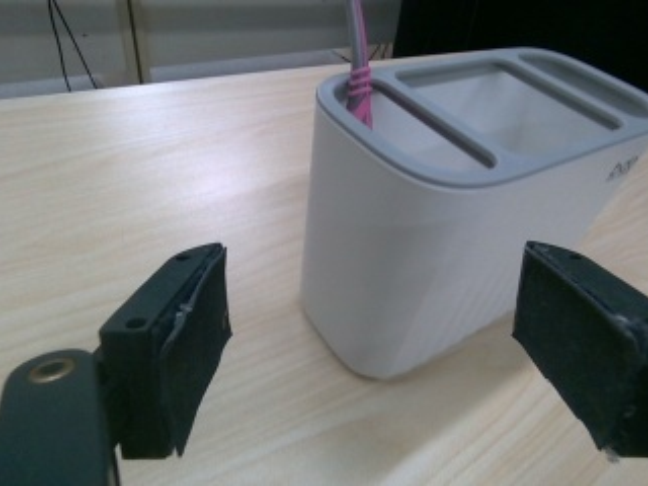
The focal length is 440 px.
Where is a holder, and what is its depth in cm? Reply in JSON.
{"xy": [468, 233], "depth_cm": 13.8}
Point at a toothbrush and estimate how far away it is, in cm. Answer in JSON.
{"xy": [359, 61], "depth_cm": 15.1}
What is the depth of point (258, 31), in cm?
147.0
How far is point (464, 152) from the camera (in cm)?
15.6
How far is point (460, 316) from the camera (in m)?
0.190
